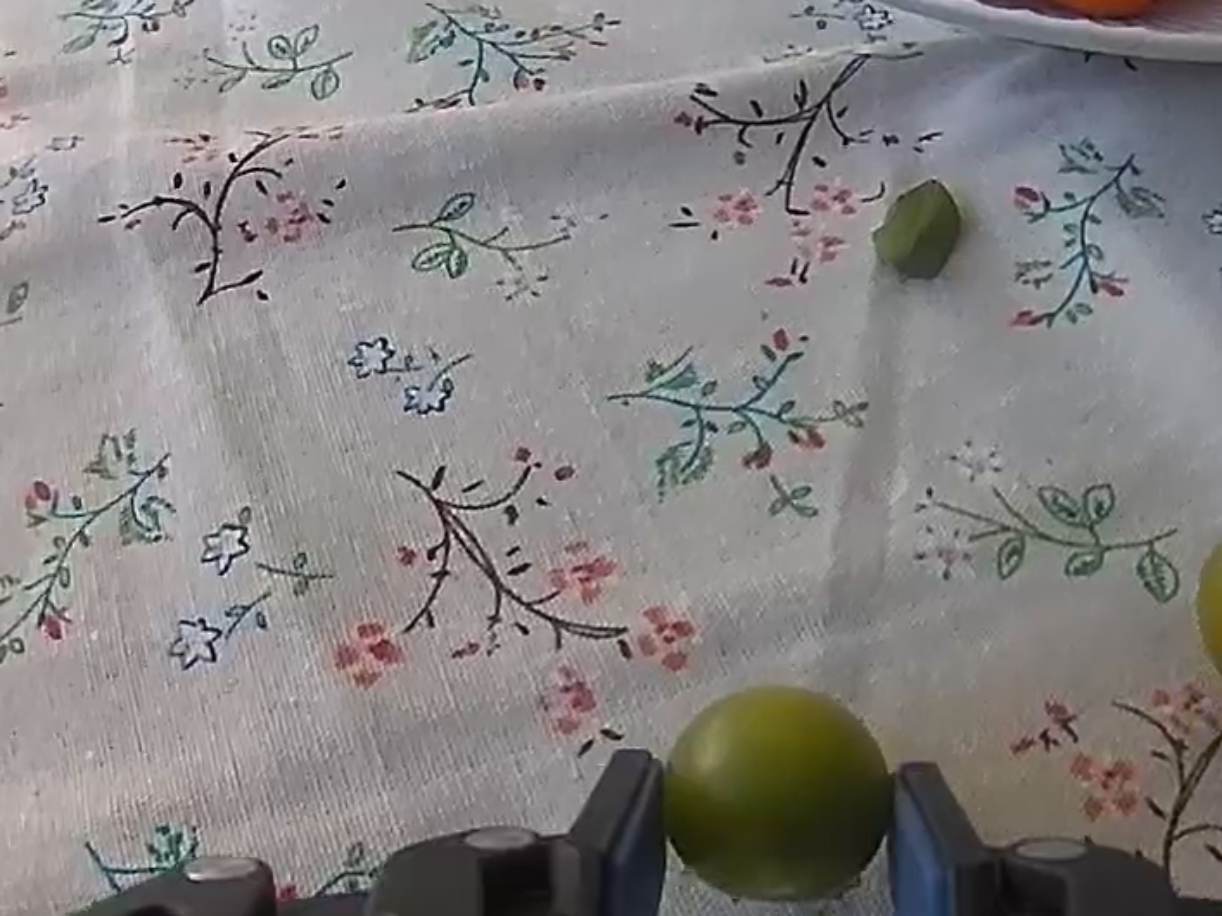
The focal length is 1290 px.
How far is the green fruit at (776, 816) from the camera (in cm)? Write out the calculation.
Actual span ≈ 2.6 cm
Opposite edges: (776, 687), (776, 899)
Apparent span = 899 - 687 = 212 px
Depth = focal length × actual span / apparent span = 1290 × 2.6 / 212 = 15.8 cm
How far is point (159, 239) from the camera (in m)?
0.24
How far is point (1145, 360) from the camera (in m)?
0.23
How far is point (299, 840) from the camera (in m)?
0.17
